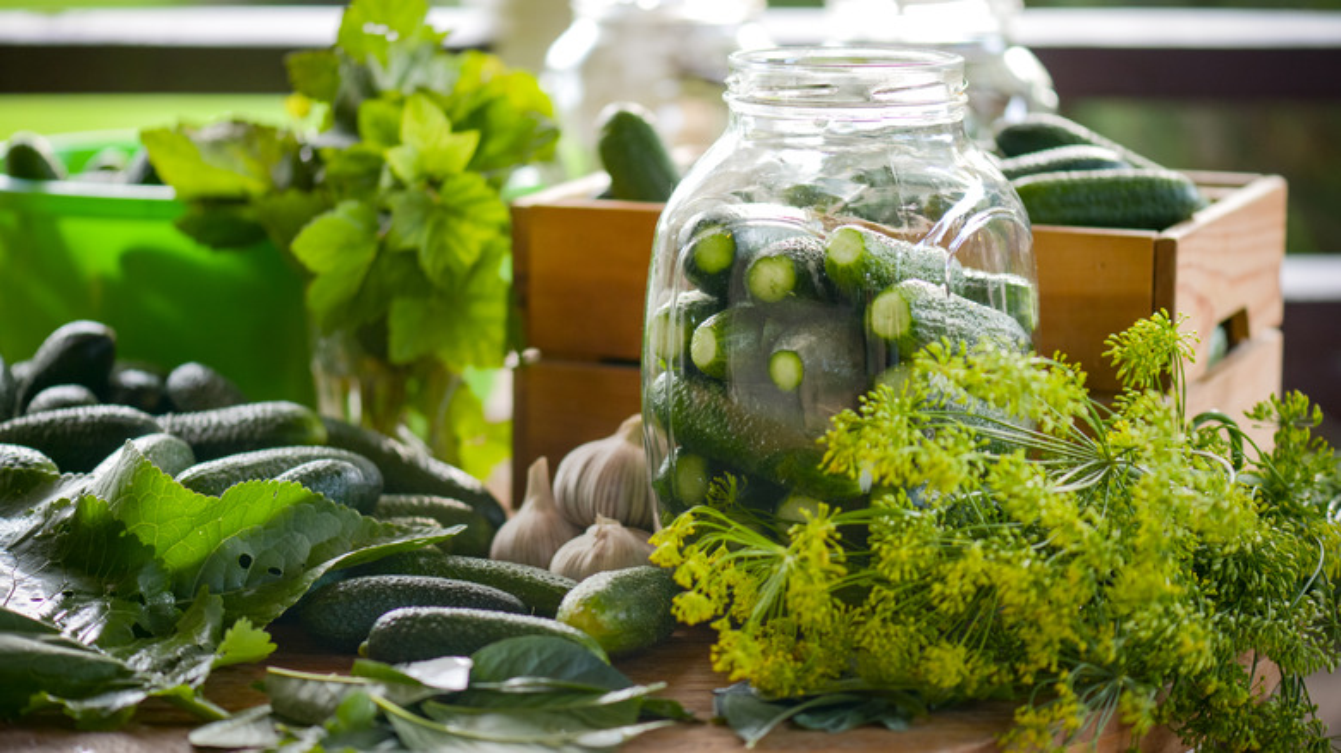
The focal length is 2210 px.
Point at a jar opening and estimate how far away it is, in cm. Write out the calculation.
Location: (848, 78)
Opposite edges: (728, 78), (963, 79)
Apparent size = √((963 - 728)² + (79 - 78)²) = 235 px
Actual size ≈ 9.8 cm
Distance = focal length × actual size / apparent size = 2210 × 9.8 / 235 = 92.2 cm
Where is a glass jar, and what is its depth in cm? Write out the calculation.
Location: (820, 263)
Opposite edges: (662, 514), (951, 54)
Apparent size = √((951 - 662)² + (514 - 54)²) = 543 px
Actual size ≈ 22.5 cm
Distance = focal length × actual size / apparent size = 2210 × 22.5 / 543 = 91.6 cm
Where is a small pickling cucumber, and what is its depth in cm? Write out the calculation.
Location: (458, 633)
Opposite edges: (368, 635), (593, 638)
Apparent size = √((593 - 368)² + (638 - 635)²) = 225 px
Actual size ≈ 8.9 cm
Distance = focal length × actual size / apparent size = 2210 × 8.9 / 225 = 87.4 cm
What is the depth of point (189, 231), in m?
1.205
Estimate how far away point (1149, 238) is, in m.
1.028
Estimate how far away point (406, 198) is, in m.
1.142
